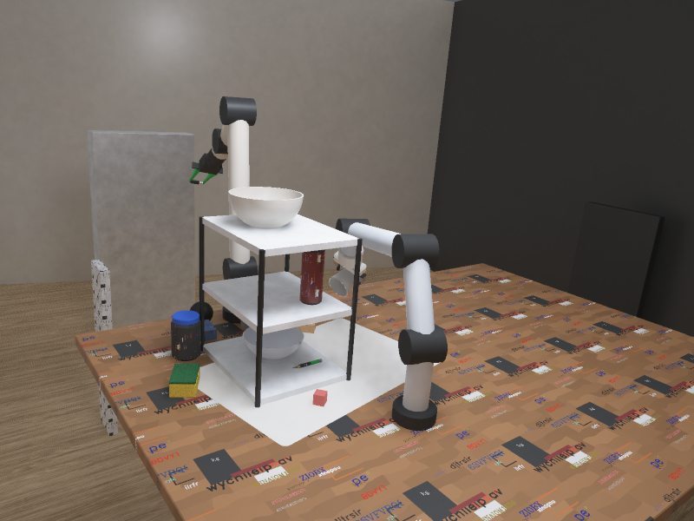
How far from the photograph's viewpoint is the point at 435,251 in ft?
3.772

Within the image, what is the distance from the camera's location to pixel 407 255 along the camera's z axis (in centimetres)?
113.2

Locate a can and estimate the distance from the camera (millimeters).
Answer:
(311,277), 1265 millimeters

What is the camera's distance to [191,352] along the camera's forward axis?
1.359 m

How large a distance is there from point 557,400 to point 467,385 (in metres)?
0.212

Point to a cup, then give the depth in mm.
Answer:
(342, 282), 1605 mm

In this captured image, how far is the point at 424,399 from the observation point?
1.152m

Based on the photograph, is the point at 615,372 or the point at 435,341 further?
the point at 615,372

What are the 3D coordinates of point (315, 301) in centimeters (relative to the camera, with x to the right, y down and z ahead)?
(-7.4, 9.6, 128.5)

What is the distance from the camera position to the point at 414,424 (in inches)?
44.93

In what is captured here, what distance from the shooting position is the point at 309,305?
1.287 metres

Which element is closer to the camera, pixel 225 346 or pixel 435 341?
pixel 435 341

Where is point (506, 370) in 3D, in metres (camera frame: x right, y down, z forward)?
(0.418, 0.288, 1.446)

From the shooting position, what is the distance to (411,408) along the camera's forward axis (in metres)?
1.156

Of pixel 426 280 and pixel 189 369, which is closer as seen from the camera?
pixel 426 280

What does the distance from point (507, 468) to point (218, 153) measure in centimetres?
119.8

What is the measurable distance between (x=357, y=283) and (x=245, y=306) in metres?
0.260

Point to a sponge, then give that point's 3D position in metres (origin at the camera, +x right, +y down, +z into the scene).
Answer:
(184,380), at (-0.354, 0.262, 1.199)

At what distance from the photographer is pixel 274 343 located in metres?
1.448

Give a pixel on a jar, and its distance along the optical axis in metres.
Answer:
(186,335), 1.340 metres

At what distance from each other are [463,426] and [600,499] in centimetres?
29.0
